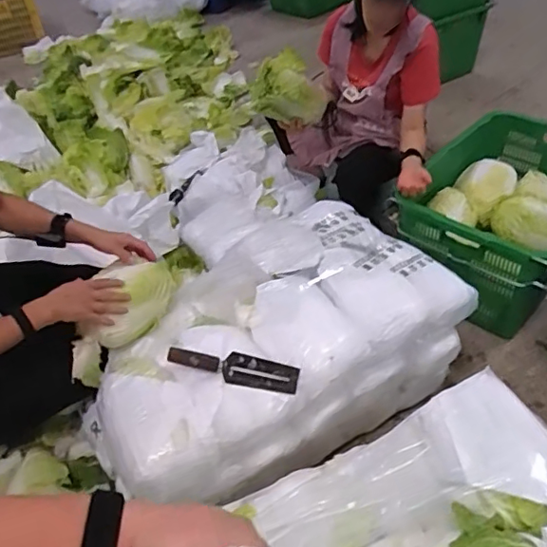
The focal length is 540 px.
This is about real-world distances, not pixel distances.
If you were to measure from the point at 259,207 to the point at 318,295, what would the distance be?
930 mm

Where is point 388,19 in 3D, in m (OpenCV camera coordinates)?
(0.377, -0.831, 1.775)

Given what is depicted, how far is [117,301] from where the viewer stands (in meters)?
1.31

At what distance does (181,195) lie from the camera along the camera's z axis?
221.8cm

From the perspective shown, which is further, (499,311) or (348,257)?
(499,311)

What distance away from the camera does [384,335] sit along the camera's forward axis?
43.66 inches

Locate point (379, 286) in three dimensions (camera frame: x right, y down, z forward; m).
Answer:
(0.232, 0.028, 1.189)

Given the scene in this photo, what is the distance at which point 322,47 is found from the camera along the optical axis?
225.4cm

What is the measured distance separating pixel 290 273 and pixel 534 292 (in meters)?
0.72

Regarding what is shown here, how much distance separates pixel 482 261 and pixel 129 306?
0.96 meters

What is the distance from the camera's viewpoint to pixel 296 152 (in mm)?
2422

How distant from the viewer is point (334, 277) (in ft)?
4.06

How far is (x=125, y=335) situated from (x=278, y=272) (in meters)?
0.42

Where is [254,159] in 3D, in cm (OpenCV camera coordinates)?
(-8.5, -52.5, 249.1)

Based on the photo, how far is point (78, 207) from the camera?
2064 mm

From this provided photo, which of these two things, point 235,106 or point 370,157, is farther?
point 235,106

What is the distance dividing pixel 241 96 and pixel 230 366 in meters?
2.07

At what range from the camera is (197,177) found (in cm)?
230.2

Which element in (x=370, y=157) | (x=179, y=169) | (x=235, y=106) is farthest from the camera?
(x=235, y=106)

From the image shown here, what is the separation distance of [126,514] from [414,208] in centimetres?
140.2

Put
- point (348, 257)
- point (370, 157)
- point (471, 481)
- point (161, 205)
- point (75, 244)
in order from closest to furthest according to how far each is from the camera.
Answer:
point (471, 481), point (348, 257), point (75, 244), point (370, 157), point (161, 205)

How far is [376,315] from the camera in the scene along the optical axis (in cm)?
112.9

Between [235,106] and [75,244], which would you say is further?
[235,106]
